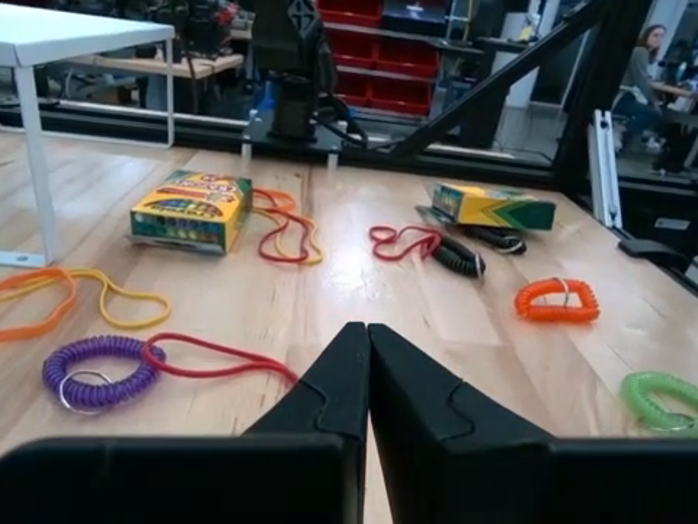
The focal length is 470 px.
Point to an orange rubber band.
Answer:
(53, 297)

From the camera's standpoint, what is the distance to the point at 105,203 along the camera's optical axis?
15.99 inches

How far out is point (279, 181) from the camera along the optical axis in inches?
20.54

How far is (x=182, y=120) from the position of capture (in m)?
0.616

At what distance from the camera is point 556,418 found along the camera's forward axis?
249 mm

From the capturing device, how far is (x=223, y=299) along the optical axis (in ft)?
0.987

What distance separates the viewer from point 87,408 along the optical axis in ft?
0.676

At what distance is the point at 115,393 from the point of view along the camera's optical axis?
0.207 metres

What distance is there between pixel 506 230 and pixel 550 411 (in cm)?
23.9

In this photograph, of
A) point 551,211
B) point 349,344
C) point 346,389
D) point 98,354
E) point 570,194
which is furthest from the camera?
point 570,194

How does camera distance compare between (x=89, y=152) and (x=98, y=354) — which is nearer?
(x=98, y=354)

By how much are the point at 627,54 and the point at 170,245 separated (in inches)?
21.63

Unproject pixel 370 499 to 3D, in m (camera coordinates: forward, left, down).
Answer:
(0.189, -0.008, 0.096)

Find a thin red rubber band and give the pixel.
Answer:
[220, 358]

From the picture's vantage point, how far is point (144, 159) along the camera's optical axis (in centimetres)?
52.4

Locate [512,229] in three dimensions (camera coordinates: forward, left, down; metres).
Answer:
(0.467, -0.158, -0.032)

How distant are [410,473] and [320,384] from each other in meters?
0.019

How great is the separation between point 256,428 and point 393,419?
0.027 meters

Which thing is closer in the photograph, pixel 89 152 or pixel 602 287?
pixel 602 287
